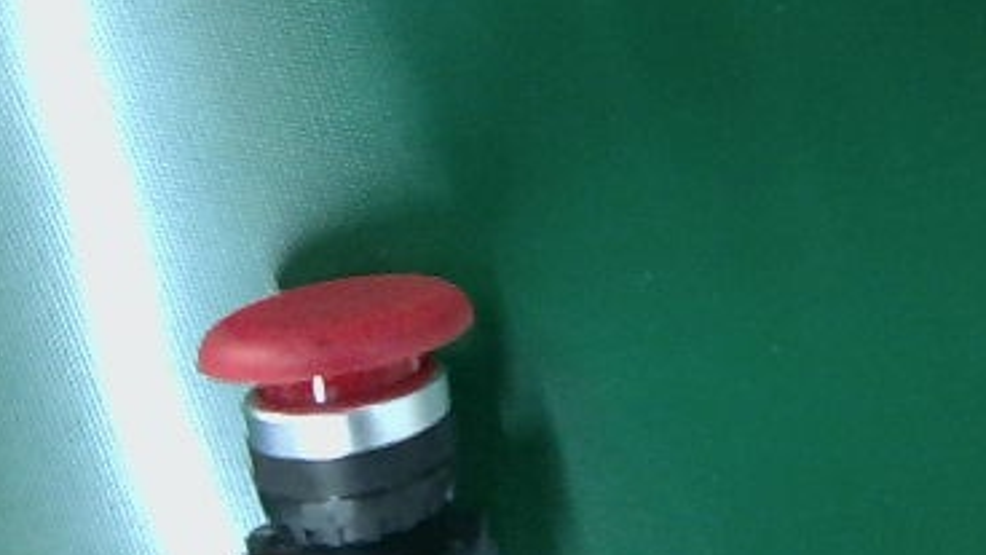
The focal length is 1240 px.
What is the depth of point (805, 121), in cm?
19.2
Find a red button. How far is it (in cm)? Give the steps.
Location: (349, 341)
Endpoints: (206, 371), (474, 317)
Span in pixels = √((474 - 206)² + (371 - 317)²) = 273 px
Real span ≈ 3.9 cm
Distance from the camera = focal length × real span / span in pixels = 1240 × 3.9 / 273 = 17.7 cm
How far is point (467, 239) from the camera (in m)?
0.20
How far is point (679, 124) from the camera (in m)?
0.19
